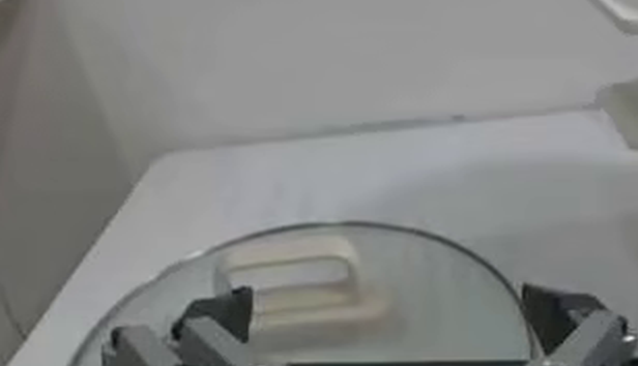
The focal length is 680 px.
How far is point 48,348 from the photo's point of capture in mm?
475

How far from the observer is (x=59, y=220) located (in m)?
0.828

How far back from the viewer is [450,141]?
685 mm

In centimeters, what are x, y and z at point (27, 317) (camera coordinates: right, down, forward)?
(-36.6, 16.8, 89.0)

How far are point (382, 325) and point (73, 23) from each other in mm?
491

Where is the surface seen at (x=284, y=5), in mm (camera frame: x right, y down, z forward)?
(-35, -185, 698)

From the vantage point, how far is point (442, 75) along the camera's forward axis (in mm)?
715

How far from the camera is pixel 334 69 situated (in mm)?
723

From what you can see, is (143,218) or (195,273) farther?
(143,218)

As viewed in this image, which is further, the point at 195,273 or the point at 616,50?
the point at 616,50

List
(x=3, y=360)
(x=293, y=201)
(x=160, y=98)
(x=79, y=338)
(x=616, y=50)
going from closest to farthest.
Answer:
(x=79, y=338)
(x=293, y=201)
(x=616, y=50)
(x=160, y=98)
(x=3, y=360)

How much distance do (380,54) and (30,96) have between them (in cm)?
39.1

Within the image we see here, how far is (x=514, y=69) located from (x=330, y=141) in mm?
210

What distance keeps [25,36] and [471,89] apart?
0.483 m

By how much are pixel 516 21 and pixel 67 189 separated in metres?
0.541

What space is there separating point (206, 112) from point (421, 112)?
237 mm

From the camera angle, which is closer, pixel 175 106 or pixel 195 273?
pixel 195 273

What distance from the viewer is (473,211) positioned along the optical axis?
1.819ft

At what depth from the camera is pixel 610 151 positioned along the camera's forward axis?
24.23 inches

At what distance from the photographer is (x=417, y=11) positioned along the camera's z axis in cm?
68.8

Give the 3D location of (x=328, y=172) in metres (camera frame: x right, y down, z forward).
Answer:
(0.010, -0.011, 0.663)

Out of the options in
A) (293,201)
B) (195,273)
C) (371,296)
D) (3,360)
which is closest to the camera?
(371,296)

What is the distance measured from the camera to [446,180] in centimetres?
61.1
